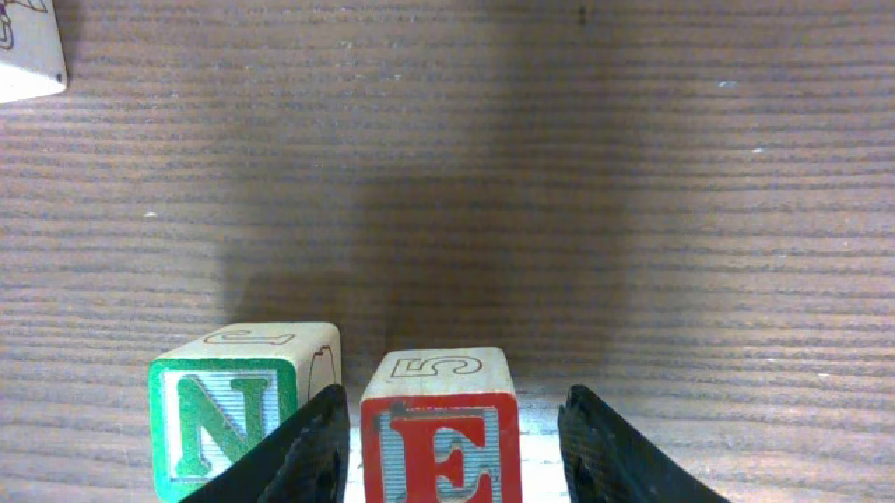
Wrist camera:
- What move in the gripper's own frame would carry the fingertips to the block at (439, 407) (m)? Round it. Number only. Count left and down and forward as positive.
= (+0.00, -0.01, -0.01)
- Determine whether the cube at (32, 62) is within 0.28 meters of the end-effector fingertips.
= Yes
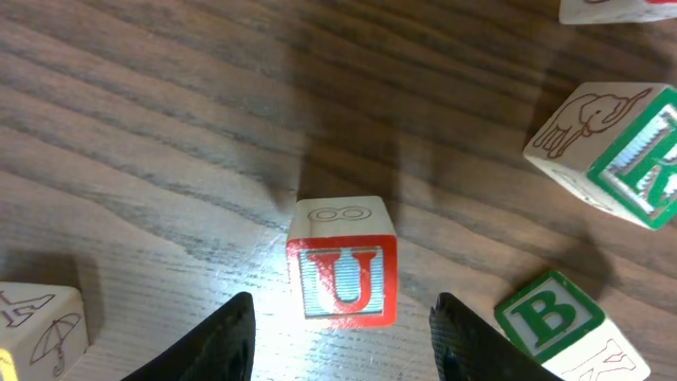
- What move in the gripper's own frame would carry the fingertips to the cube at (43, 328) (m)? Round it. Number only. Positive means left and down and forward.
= (+0.10, +0.02, +0.01)
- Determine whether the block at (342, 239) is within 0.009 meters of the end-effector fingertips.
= No
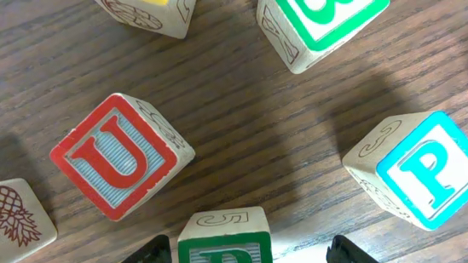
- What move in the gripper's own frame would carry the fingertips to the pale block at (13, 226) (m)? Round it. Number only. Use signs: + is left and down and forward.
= (+0.08, -0.01, +0.00)
